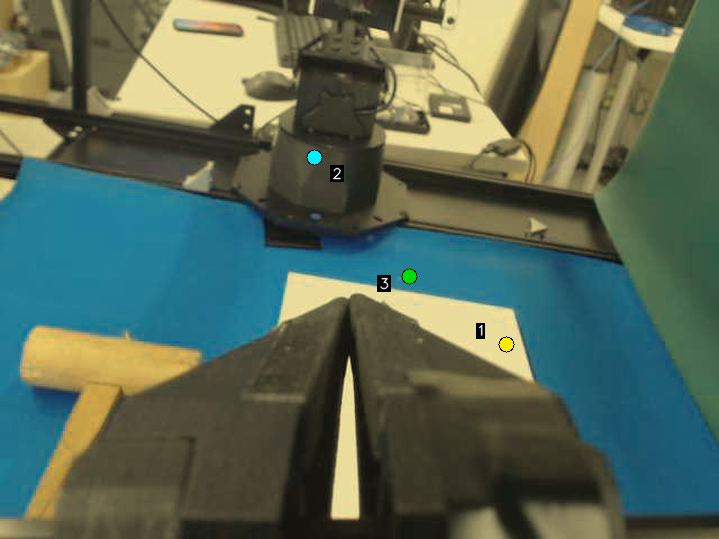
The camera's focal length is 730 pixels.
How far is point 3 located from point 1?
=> 111 mm
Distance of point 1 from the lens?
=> 589 mm
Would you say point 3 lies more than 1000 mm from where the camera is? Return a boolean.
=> false
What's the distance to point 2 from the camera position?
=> 623 mm
